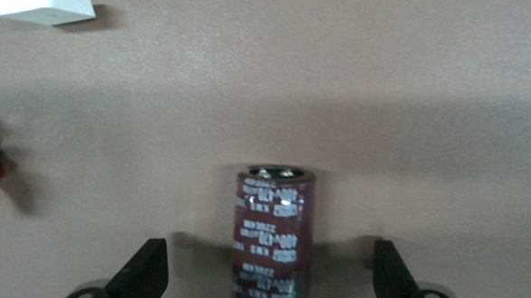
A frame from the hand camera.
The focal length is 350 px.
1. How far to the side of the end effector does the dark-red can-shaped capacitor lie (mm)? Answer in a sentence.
The left-right offset of the dark-red can-shaped capacitor with respect to the end effector is 3 mm to the right.
